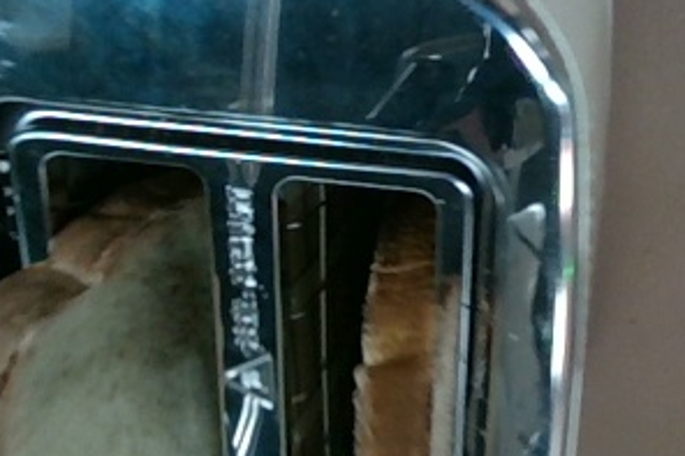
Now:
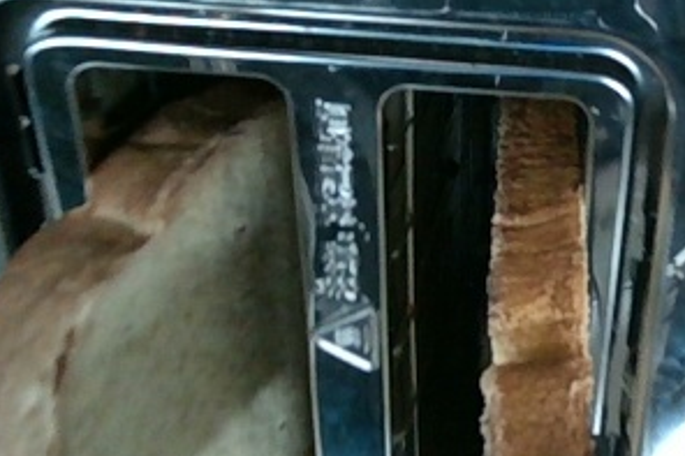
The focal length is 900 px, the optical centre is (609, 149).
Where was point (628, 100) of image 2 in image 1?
[468, 194]
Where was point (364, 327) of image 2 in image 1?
[264, 371]
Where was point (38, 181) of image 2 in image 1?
[15, 241]
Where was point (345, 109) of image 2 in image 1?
[249, 194]
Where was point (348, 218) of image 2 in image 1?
[251, 280]
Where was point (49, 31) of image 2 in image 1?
[30, 126]
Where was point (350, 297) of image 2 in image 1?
[253, 346]
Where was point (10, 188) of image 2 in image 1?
out of view
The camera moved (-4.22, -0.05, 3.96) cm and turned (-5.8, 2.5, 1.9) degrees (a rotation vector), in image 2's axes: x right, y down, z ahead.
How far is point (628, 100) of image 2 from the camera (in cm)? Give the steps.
In image 1: (468, 194)
Lens distortion: small
Corrected for the turn = (468, 194) rotated by (5.8, -2.5, -1.9) degrees = (428, 108)
Shift in x = 428 - 628 = -200 px
Pixels from centre = 428 - 609 = -181 px
Depth = (focal length · move right - pixels from centre · move ahead) / shift = (900 · (-4.22) - (-181) · 3.96) / (-200) = (-3798 - (-716.76)) / (-200) = -3081.24 / (-200) = 15.4 cm
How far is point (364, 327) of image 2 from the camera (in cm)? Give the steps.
In image 1: (264, 371)
Lens distortion: small
Corrected for the turn = (264, 371) rotated by (5.8, -2.5, -1.9) degrees = (232, 291)
Shift in x = 232 - 364 = -132 px
Pixels from centre = 232 - 609 = -377 px
Depth = (focal length · move right - pixels from centre · move ahead) / shift = (900 · (-4.22) - (-377) · 3.96) / (-132) = (-3798 - (-1492.92)) / (-132) = -2305.08 / (-132) = 17.5 cm
